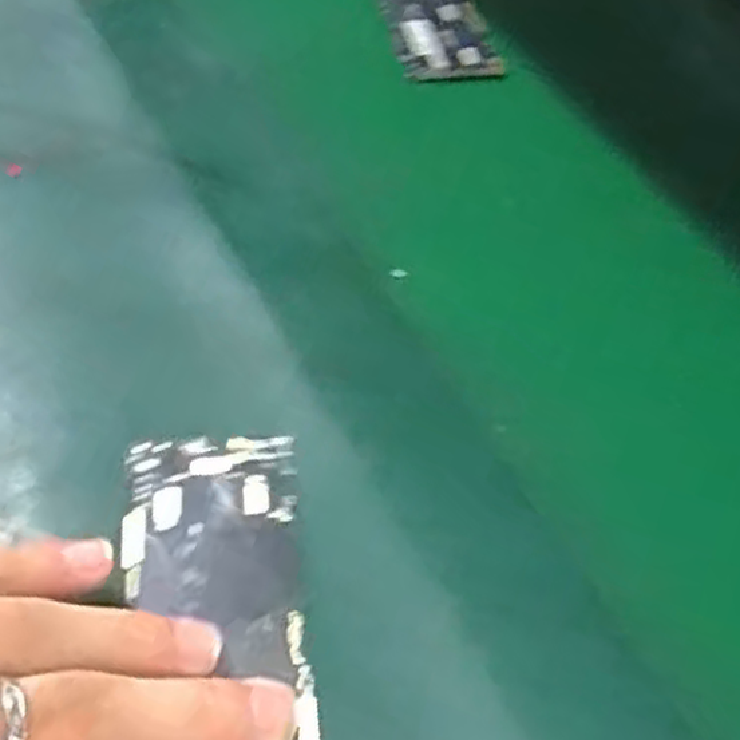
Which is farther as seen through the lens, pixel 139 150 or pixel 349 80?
pixel 349 80

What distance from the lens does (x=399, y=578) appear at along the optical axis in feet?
0.856

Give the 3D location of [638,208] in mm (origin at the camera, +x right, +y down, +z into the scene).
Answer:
(104, -63, 360)

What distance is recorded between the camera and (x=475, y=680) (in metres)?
0.247

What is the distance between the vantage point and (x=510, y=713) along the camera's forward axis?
243mm

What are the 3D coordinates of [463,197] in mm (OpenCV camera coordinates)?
(35, -65, 347)

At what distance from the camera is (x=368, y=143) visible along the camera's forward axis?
14.00 inches

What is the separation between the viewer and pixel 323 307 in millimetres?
312

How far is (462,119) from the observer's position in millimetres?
376

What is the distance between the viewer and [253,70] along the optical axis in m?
0.379

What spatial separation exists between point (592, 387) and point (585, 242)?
62 mm

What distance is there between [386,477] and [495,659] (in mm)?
56

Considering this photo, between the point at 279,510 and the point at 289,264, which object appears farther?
the point at 289,264

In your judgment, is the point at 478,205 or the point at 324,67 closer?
the point at 478,205

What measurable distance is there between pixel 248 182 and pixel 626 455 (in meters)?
0.156

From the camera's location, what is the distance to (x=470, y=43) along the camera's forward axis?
409 mm

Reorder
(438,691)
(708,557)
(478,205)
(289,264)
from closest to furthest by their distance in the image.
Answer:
(438,691), (708,557), (289,264), (478,205)

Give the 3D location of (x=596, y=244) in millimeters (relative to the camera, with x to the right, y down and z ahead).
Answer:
(83, -47, 344)

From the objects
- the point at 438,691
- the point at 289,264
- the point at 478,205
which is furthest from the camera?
the point at 478,205

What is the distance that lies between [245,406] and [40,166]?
13.6 cm

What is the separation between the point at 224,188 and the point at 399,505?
0.129 m

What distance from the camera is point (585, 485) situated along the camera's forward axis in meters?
0.286

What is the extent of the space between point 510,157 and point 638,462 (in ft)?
0.439
